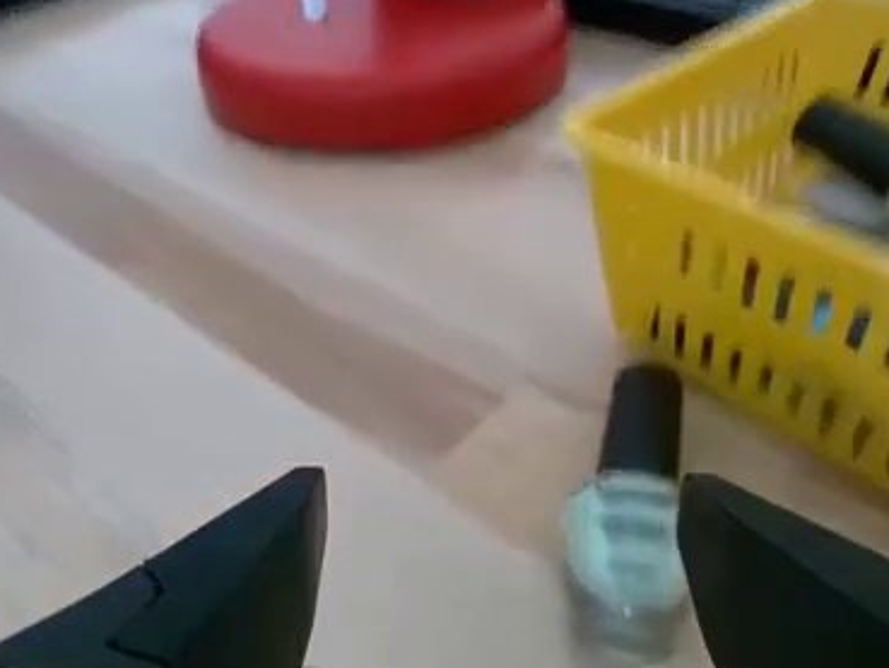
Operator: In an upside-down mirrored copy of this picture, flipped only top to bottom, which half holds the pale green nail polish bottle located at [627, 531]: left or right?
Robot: Right
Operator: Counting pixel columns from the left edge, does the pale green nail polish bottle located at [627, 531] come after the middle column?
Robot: Yes
